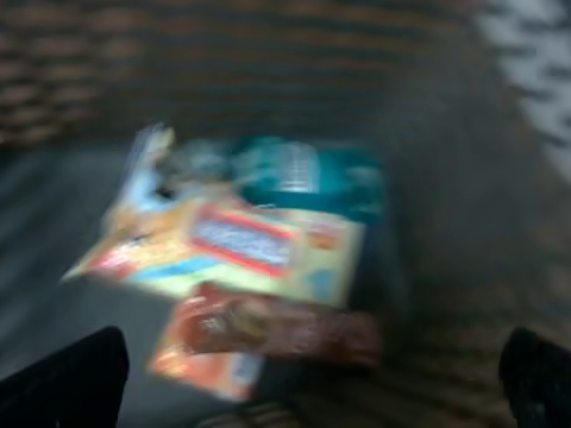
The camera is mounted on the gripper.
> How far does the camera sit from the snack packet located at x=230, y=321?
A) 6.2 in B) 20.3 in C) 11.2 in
C)
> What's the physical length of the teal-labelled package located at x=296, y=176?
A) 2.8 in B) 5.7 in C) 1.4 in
B)
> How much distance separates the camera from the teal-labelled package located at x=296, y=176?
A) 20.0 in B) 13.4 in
B)
